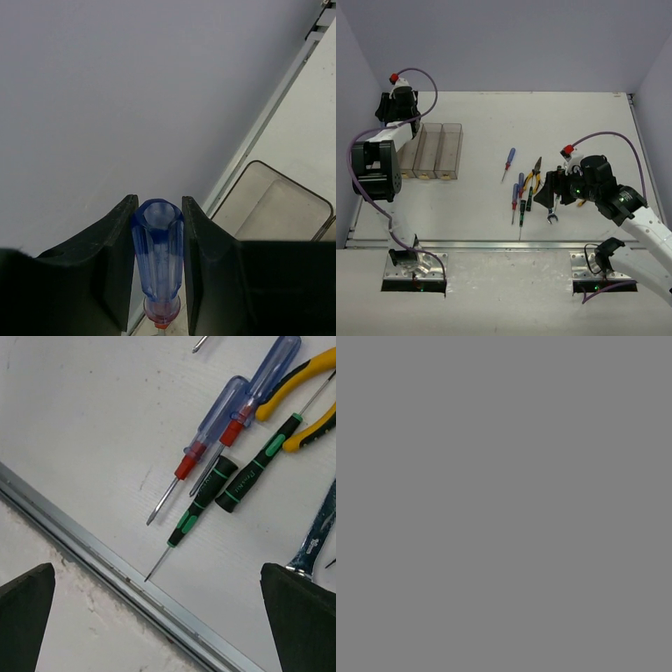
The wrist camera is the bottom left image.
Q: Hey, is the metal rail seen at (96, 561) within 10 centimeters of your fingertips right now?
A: No
